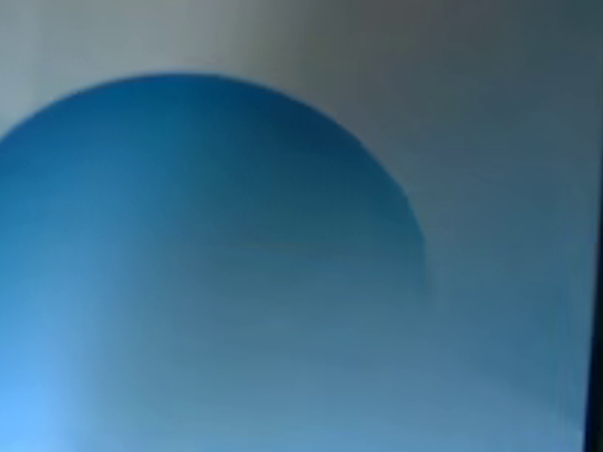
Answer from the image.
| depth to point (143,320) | 8.2 centimetres. |
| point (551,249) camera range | 8.3 centimetres. |
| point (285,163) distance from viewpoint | 7.9 centimetres. |
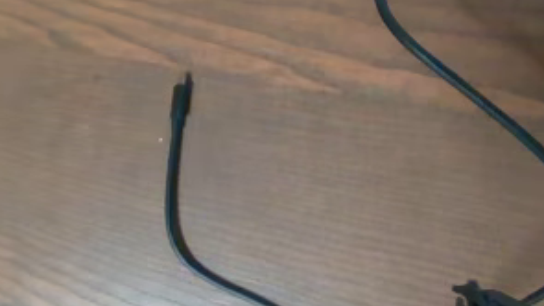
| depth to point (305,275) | 36.5 centimetres. |
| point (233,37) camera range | 39.7 centimetres. |
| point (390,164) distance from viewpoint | 37.2 centimetres. |
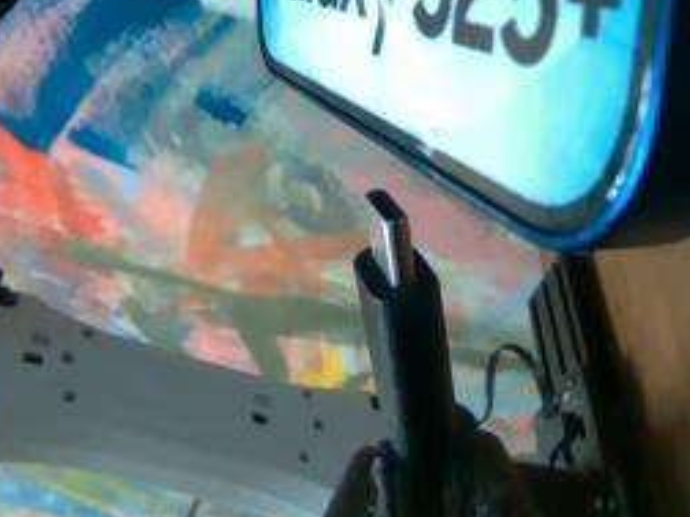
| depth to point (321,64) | 8.6 centimetres. |
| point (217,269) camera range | 118.1 centimetres. |
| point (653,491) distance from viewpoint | 50.2 centimetres. |
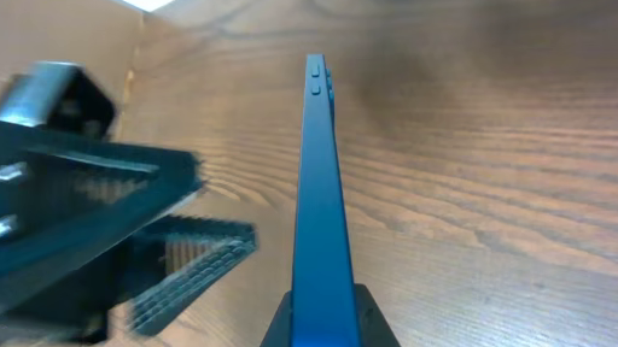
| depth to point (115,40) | 80.1 centimetres. |
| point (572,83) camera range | 26.5 centimetres. |
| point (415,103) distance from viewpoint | 34.8 centimetres. |
